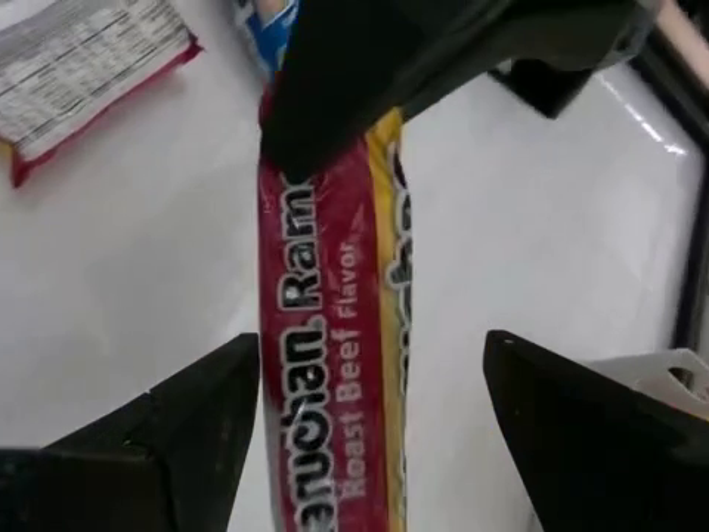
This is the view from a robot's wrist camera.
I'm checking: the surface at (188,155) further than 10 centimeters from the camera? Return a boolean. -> true
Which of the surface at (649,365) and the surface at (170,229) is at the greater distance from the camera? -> surface at (649,365)
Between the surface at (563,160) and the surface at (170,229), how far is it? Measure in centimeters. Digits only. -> 38.0
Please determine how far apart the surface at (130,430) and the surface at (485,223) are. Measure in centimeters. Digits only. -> 37.4
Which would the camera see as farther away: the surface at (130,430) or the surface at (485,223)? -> surface at (485,223)
